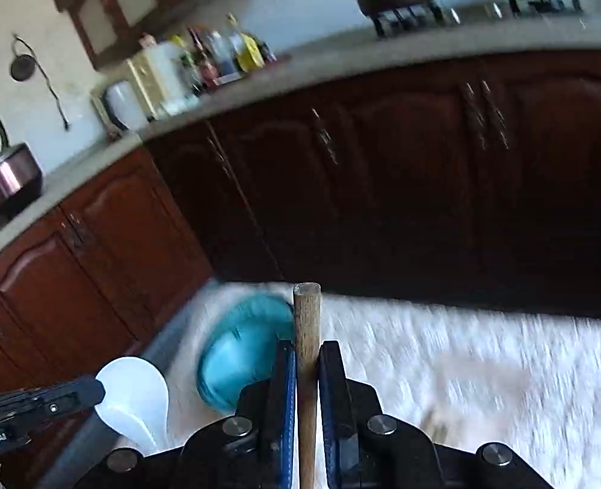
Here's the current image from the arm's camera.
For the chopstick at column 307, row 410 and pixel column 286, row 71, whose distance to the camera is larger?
Pixel column 286, row 71

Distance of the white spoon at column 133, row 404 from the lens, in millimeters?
220 mm

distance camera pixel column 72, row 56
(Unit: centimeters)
147.0 cm

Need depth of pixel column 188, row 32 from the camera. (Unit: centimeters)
125.0 cm

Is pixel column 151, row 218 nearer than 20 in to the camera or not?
No

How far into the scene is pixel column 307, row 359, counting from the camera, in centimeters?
11.1 cm

